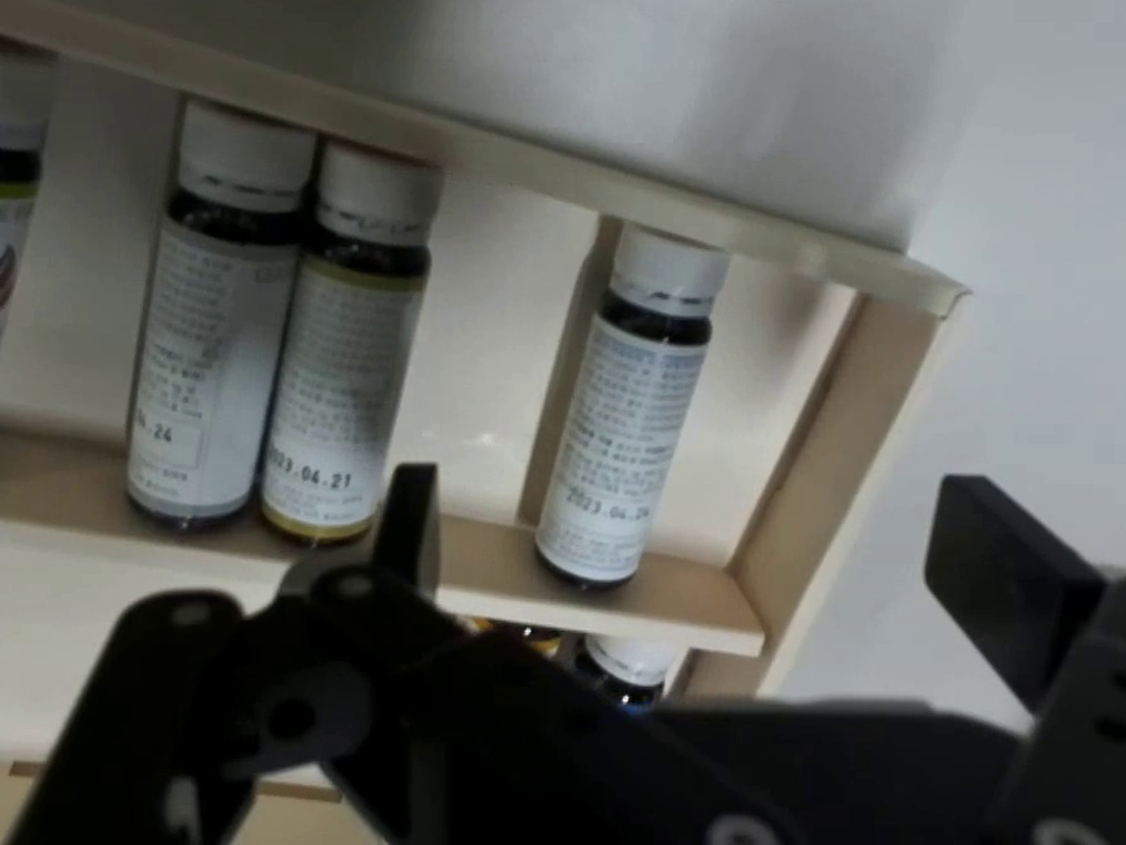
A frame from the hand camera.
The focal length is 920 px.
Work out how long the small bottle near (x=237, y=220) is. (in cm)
7.8 cm.
